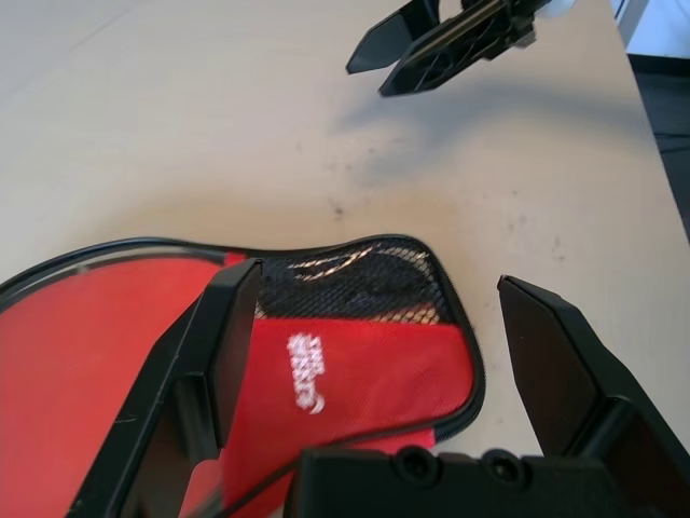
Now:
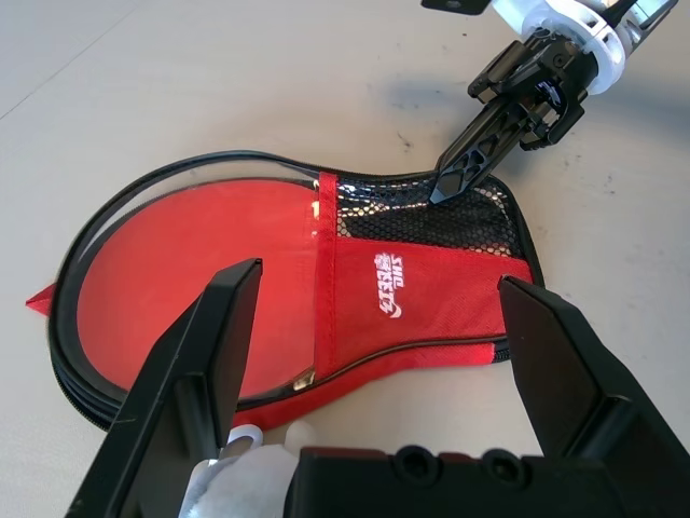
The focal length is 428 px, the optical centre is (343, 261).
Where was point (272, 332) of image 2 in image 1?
hidden
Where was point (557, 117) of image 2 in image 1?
moved
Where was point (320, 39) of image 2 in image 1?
[225, 105]
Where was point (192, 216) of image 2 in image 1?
[73, 311]
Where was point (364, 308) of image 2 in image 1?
[279, 405]
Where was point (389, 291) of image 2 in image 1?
[307, 381]
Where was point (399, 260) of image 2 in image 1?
[317, 341]
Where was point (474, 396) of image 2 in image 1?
hidden
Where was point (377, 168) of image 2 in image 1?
[291, 236]
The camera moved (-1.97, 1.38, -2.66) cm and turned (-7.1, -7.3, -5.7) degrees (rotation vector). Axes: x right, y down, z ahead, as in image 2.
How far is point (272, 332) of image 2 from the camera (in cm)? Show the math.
In image 1: hidden, so can't triangulate
Estimated depth ≈ 23.2 cm
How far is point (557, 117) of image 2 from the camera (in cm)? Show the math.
In image 1: it moved, so can't triangulate
Estimated depth ≈ 25.1 cm
